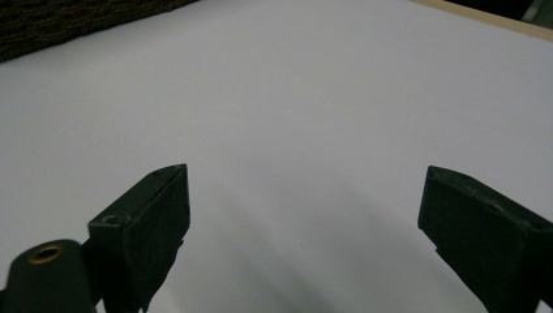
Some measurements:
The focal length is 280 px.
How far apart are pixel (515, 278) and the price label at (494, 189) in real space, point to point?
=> I can't tell, because I don't see any price label.
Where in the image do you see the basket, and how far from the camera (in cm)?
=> (64, 22), 29.5 centimeters
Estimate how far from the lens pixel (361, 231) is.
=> 16.6 centimeters
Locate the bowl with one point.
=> I can't spot any bowl.
